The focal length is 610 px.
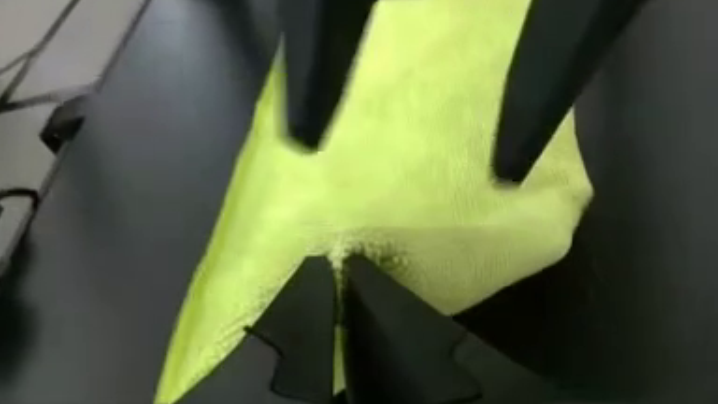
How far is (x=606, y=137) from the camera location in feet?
0.799

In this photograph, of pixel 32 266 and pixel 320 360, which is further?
pixel 32 266

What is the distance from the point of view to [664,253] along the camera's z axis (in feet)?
0.682

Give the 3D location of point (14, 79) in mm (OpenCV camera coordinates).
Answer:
(-1378, -489, 2252)

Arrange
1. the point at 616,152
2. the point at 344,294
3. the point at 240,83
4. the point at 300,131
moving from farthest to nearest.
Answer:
the point at 240,83
the point at 616,152
the point at 300,131
the point at 344,294

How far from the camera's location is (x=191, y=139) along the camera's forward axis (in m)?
0.315

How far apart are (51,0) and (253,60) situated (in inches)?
112.66

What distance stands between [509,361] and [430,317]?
0.013 m

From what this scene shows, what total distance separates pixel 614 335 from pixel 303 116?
0.124m

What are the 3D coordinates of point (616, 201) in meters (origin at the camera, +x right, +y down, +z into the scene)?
(0.088, -0.001, 0.225)

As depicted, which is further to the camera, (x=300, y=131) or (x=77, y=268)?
(x=77, y=268)

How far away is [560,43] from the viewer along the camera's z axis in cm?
12.2

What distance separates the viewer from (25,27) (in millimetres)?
2571

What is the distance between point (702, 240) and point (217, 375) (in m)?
0.189

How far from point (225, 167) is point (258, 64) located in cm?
8.1

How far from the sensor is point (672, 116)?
0.242m

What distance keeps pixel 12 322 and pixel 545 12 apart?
0.846 ft

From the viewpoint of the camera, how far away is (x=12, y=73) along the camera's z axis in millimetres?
2298

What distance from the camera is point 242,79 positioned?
1.109ft

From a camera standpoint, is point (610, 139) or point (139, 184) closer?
point (610, 139)

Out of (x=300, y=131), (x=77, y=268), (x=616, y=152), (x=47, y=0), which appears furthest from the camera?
(x=47, y=0)

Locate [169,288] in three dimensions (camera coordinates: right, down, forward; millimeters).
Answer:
(-81, 37, 252)

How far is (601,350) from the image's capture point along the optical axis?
0.633 feet
